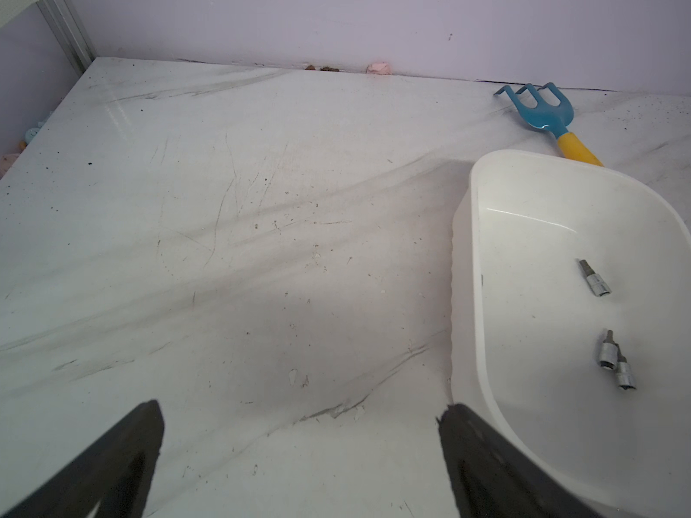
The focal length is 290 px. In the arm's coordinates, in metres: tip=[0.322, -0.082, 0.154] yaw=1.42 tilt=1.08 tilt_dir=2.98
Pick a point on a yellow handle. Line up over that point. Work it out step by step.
Yellow handle: pixel (572, 148)
Going straight down, the gripper lands at: (301, 448)
Offset right in the picture ~ 0.317 m
Offset up in the picture ~ 0.279 m
Picture right, in the arm's axes = (cos(yaw), sin(yaw)) = (cos(1.42), sin(1.42)) = (0.150, 0.989)
Picture up, in the arm's axes = (-sin(yaw), cos(yaw)) = (-0.989, 0.150)
Move = offset right * picture right + offset up * picture up = 0.317 * (0.150, 0.989) + 0.279 * (-0.989, 0.150) = (-0.228, 0.355) m
Goal = tip + move = (0.322, -0.082) + (-0.228, 0.355) = (0.094, 0.273) m
Length of the move = sqrt((-0.228)**2 + 0.355**2) = 0.422 m
Lined up before moving (within 0.02 m)? 0.422 >= 0.02, so no
